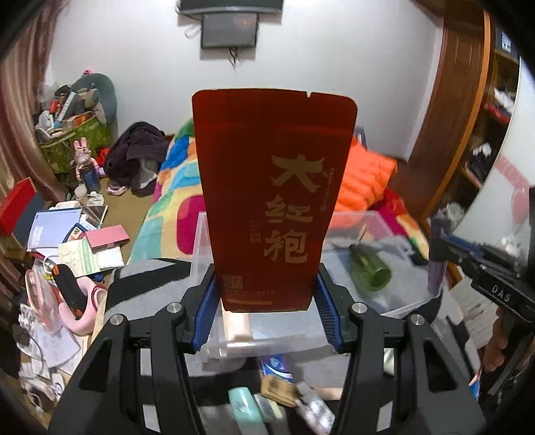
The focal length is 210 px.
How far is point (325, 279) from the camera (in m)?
0.097
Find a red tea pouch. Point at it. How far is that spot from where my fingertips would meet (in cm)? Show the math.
Where the fingertips would meet: at (267, 269), depth ~ 13.1 cm
Red tea pouch: at (272, 150), depth ~ 6.7 cm
Forward = object depth - fingertip depth = 6.7 - 13.1 = -6.4 cm
Right of the fingertips ~ 0.2 cm
Down from the fingertips ~ -5.7 cm
Total distance = sqrt(forward**2 + right**2 + down**2) = sqrt((-6.4)**2 + 0.2**2 + (-5.7)**2) = 8.6 cm
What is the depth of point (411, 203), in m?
1.587
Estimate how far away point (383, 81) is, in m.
1.393
